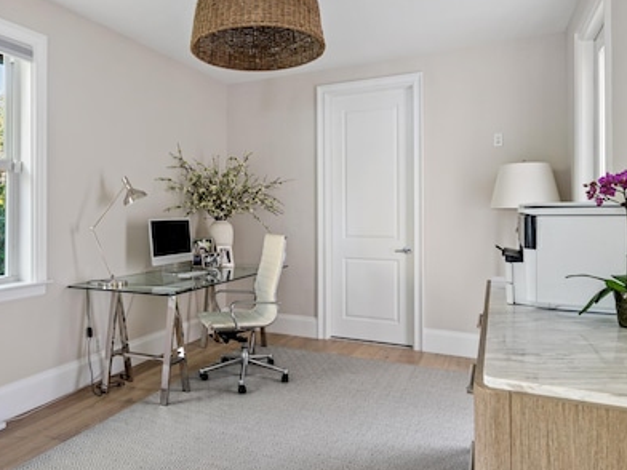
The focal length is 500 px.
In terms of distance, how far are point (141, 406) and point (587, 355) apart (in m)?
2.41

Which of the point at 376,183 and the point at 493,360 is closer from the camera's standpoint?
the point at 493,360

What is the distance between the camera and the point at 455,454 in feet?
8.07

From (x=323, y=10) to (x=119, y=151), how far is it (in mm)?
1691

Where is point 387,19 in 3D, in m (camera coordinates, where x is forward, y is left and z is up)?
(3.29, -0.48, 1.43)

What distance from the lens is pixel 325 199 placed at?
443cm

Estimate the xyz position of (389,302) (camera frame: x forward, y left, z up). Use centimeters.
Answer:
(431, -62, -57)

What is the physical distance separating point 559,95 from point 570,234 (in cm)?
238

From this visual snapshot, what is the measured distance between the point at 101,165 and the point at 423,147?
2468mm

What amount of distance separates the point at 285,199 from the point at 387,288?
3.94ft

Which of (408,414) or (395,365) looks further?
(395,365)

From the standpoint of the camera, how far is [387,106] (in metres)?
4.21

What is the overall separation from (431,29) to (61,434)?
3402 mm

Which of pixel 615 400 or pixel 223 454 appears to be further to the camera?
pixel 223 454

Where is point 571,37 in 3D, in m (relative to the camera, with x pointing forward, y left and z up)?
(3.35, -1.66, 1.29)

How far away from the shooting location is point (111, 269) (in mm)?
3333

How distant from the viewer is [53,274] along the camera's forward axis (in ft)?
9.49

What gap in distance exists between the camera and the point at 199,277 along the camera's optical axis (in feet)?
11.2

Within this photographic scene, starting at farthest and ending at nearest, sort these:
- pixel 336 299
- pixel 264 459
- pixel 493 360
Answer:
pixel 336 299, pixel 264 459, pixel 493 360

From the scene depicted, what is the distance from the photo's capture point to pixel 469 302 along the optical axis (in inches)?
158

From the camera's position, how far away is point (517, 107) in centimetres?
380

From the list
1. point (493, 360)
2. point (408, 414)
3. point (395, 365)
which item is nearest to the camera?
point (493, 360)

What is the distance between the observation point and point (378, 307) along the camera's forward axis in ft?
14.3
